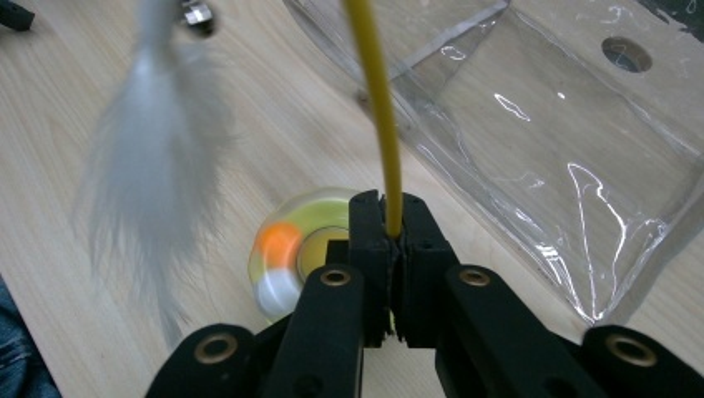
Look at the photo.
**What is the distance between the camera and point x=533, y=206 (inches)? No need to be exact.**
11 inches

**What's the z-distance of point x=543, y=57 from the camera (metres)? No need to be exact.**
0.34 metres

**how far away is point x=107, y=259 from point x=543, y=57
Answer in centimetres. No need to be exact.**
39 centimetres

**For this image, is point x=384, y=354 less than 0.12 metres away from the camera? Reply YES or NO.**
NO

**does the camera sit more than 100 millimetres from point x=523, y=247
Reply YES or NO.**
YES

